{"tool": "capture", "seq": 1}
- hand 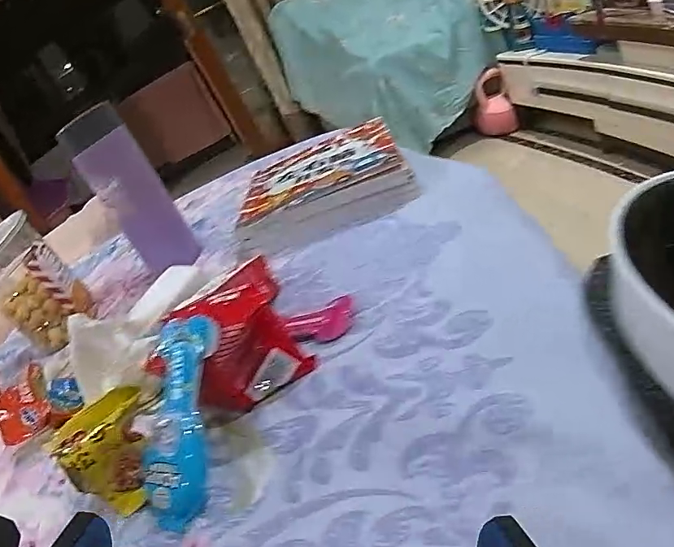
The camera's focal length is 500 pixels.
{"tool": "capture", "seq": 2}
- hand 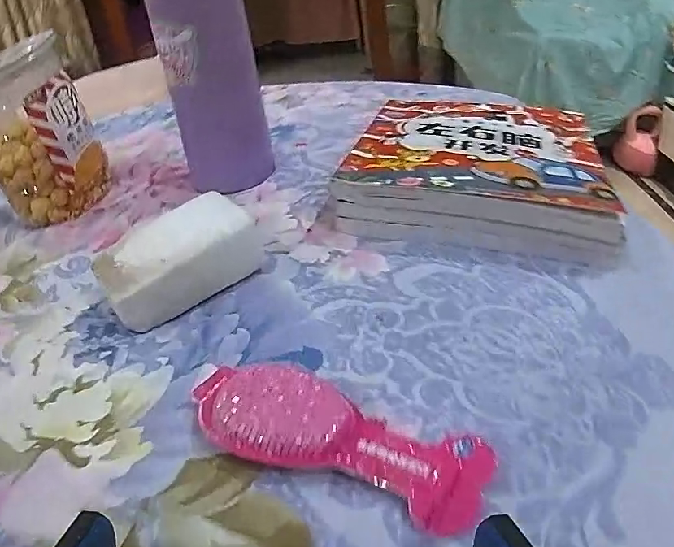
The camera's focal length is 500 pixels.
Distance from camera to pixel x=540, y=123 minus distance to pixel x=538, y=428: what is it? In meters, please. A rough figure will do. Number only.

0.2

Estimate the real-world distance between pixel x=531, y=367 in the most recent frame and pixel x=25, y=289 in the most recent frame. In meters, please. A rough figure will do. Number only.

0.3

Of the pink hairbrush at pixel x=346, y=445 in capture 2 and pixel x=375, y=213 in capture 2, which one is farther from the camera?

pixel x=375, y=213 in capture 2

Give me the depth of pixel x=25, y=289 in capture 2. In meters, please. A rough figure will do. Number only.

0.3

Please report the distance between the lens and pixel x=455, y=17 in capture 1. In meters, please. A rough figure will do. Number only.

1.7

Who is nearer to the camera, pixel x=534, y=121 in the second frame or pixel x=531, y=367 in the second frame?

pixel x=531, y=367 in the second frame

